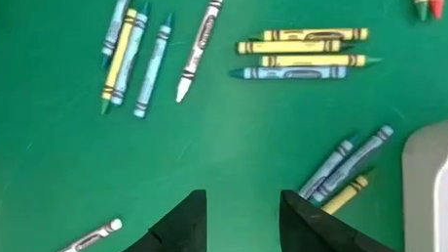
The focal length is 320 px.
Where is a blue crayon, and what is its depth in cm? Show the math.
Location: (166, 28)
Edges: (138, 117), (170, 13)
Apparent span = sqrt((170 - 138)^2 + (117 - 13)^2) = 109 px
Physical span ≈ 9.0 cm
Distance from the camera = focal length * physical span / apparent span = 320 * 9.0 / 109 = 26.4 cm
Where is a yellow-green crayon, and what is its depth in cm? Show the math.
Location: (309, 60)
Edges: (261, 61), (380, 60)
Apparent span = sqrt((380 - 261)^2 + (61 - 60)^2) = 119 px
Physical span ≈ 9.1 cm
Distance from the camera = focal length * physical span / apparent span = 320 * 9.1 / 119 = 24.5 cm
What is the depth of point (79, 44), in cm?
27.7
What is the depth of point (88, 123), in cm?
27.8
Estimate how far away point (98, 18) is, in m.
0.274
